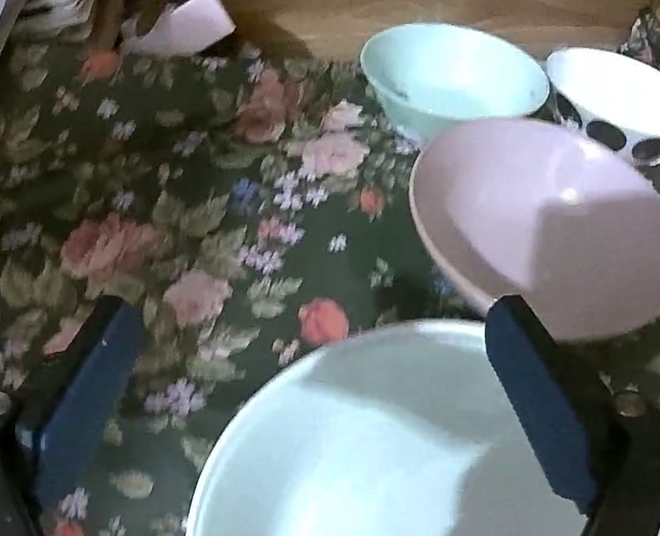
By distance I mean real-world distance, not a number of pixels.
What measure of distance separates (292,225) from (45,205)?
16.6cm

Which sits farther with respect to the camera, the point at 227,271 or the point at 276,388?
the point at 227,271

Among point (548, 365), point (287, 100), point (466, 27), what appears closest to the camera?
point (548, 365)

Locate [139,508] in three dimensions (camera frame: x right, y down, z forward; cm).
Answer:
(-8.2, 11.2, 19.3)

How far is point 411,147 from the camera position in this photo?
0.348 meters

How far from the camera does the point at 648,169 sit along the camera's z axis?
341 millimetres

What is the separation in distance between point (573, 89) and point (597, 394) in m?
0.391

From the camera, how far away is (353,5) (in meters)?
0.360

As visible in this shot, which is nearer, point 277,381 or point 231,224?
point 277,381

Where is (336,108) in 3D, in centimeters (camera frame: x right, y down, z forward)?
(0.6, -12.6, 37.9)

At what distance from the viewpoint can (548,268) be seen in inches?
11.08

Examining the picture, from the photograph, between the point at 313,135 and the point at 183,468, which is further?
the point at 313,135

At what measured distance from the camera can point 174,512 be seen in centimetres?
19.3

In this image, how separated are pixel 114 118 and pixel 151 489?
0.205 m

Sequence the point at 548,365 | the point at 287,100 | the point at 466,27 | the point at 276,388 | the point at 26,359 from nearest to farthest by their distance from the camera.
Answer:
the point at 548,365
the point at 276,388
the point at 26,359
the point at 287,100
the point at 466,27

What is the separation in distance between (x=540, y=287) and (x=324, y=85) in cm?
21.4

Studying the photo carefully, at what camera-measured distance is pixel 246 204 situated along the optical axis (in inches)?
11.93

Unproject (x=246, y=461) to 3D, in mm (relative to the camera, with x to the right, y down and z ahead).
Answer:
(-32, 79, 188)

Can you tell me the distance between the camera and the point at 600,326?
8.35 inches

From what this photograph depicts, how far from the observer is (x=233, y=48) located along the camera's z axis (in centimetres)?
32.1

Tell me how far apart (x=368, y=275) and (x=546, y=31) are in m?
0.324

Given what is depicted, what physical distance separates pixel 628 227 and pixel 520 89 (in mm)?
155

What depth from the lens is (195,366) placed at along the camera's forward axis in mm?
242
